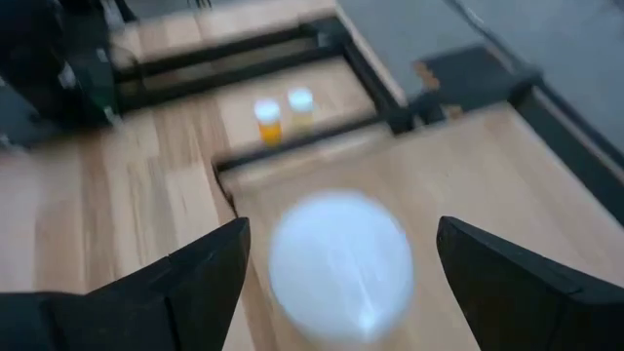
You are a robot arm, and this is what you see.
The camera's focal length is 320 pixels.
How far are the tips of the gripper jaws from the white cap seen at [267, 107]? Use inches. Digits only.
9.6
